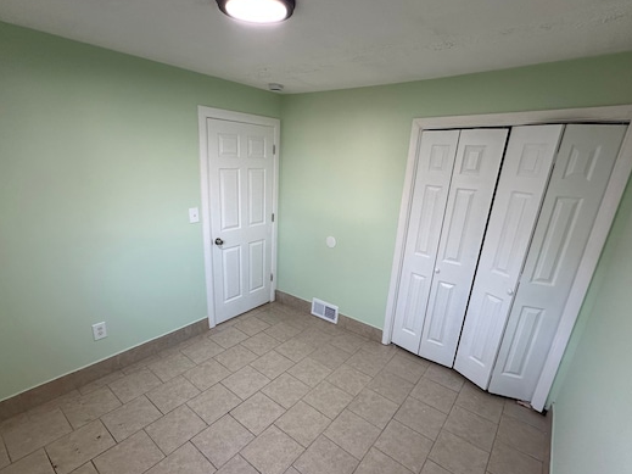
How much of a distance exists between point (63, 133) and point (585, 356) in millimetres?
3331

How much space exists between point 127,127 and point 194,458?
2186 mm

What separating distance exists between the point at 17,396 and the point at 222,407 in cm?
130

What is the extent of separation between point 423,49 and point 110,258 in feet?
7.96

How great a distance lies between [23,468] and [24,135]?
1.84 metres

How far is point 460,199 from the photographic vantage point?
2.33m

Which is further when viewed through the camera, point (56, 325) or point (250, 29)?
point (56, 325)

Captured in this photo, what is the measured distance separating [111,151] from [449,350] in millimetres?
3001

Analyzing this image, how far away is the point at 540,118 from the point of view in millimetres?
1977

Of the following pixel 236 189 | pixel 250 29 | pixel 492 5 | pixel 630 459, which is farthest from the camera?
pixel 236 189

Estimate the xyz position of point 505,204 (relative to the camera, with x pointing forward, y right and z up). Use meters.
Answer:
(2.15, 1.29, 0.21)

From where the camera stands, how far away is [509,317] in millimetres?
2185

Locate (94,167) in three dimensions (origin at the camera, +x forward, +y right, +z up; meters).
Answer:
(1.98, -1.48, 0.45)

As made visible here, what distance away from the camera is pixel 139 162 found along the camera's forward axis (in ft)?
7.24

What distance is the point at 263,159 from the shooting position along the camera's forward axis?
124 inches

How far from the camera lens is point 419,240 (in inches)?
101

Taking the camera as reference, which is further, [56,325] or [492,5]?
[56,325]

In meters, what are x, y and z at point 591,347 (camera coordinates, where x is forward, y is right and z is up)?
(1.68, 1.50, -0.62)

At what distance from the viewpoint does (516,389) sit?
2.23 m

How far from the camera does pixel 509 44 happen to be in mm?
1628

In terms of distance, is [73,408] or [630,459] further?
[73,408]

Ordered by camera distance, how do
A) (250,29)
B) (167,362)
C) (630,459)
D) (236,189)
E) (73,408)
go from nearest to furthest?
(630,459), (250,29), (73,408), (167,362), (236,189)

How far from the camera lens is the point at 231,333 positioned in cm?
293
